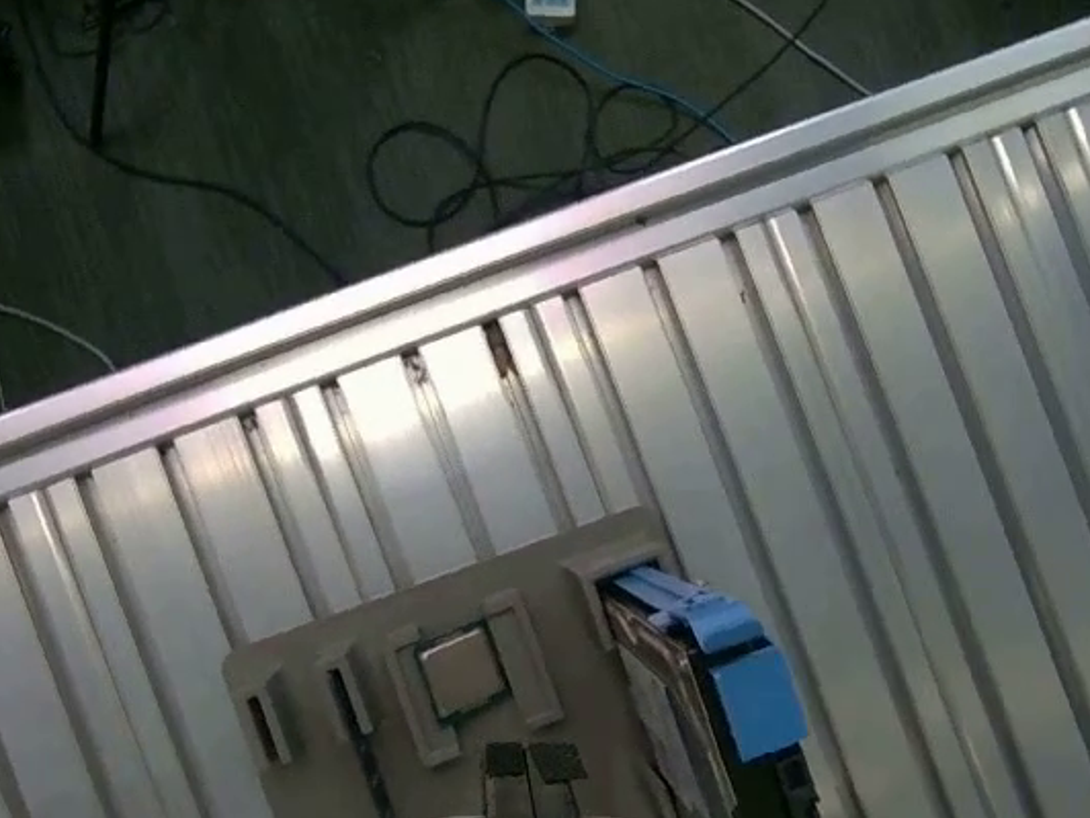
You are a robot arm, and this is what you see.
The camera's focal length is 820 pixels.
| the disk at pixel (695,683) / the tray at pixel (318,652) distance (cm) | 19 |
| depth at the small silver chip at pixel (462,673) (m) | 0.36 |
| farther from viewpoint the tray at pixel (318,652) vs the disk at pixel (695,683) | tray |
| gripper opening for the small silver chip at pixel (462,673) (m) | 0.03 |
